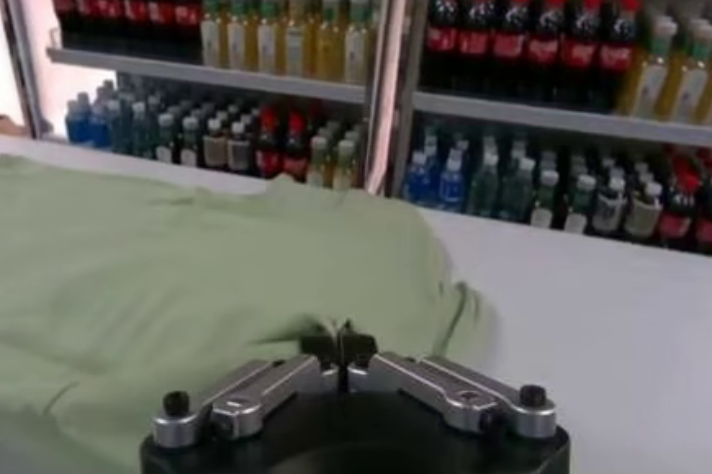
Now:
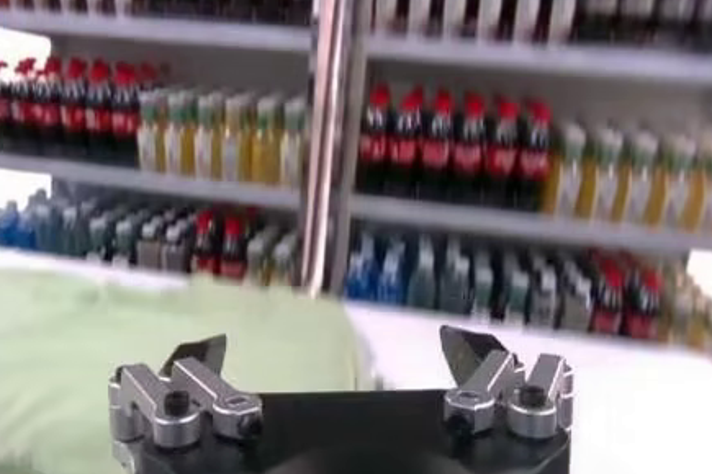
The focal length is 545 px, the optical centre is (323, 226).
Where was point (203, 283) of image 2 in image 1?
[284, 188]
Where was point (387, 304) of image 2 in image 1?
[449, 205]
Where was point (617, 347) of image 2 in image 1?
[682, 259]
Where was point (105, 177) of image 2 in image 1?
[170, 71]
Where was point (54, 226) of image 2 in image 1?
[125, 120]
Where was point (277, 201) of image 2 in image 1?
[341, 96]
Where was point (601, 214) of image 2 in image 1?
[683, 113]
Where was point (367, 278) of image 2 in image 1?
[429, 175]
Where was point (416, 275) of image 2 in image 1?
[479, 173]
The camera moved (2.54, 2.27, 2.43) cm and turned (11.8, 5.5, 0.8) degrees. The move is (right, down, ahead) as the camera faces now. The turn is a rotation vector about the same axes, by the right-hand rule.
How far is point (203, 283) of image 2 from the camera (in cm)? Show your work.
In image 1: (284, 188)
Lens distortion: small
With the camera's turn undone = (284, 188) rotated by (-11.8, -5.5, -0.8) degrees = (230, 302)
Shift in x = 230 − 203 = 27 px
Pixels from centre = 230 − 323 = -93 px
Depth = (focal length × move right − pixels from centre × move ahead) ÷ shift = (545 × 2.54 − (-93) × 2.43) ÷ 27 = (1384.3 − (-225.99)) ÷ 27 = 1610.29 ÷ 27 = 59.6 cm
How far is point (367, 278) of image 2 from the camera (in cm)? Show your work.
In image 1: (429, 175)
Lens distortion: small
With the camera's turn undone = (429, 175) rotated by (-11.8, -5.5, -0.8) degrees = (376, 287)
Shift in x = 376 − 367 = 9 px, too small to triangulate
Depth by eye ≈ 131.5 cm
